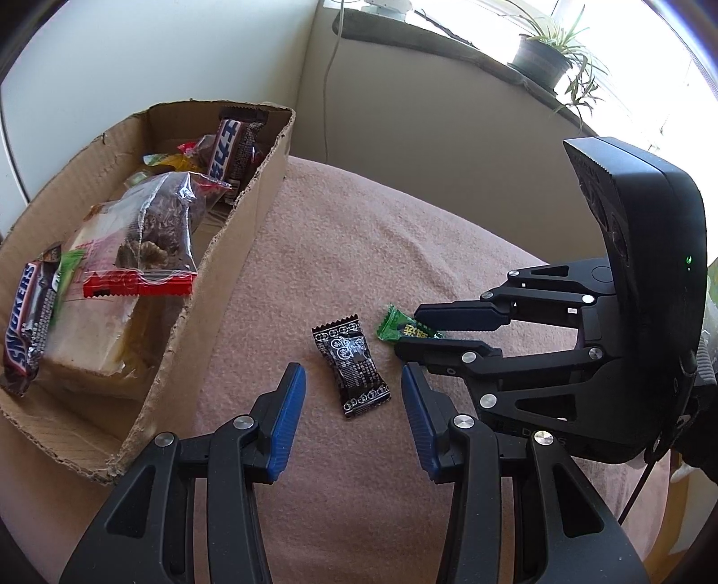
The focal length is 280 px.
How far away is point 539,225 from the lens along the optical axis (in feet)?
2.045

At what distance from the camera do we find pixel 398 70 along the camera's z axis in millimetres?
440

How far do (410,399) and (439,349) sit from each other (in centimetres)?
4.4

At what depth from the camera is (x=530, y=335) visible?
7.78 inches

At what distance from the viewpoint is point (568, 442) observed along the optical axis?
6.4 cm

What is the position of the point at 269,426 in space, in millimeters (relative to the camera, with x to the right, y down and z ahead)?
(-26, 40, 76)

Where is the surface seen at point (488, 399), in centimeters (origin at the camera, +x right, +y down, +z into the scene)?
(5.4, 4.1, 9.6)

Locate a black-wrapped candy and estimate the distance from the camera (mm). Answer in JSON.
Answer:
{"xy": [355, 369], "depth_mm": 141}

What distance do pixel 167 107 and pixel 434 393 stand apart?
30.7cm

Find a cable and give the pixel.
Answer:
(325, 83)

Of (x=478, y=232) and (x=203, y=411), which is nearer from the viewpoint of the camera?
(x=203, y=411)

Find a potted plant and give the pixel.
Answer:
(543, 59)

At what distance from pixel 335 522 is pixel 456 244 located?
0.749 feet

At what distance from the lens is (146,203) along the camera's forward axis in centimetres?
8.3

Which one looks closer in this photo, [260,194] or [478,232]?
[260,194]

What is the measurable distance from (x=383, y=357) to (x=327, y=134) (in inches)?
24.75

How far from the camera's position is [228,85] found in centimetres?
30.5

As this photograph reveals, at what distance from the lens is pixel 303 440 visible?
122 mm

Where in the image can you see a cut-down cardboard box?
[225, 288]

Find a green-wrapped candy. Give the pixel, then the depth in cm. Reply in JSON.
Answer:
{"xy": [397, 326], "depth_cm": 16.8}

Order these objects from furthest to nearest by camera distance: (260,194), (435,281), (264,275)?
1. (435,281)
2. (264,275)
3. (260,194)

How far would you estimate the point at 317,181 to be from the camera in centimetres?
23.3
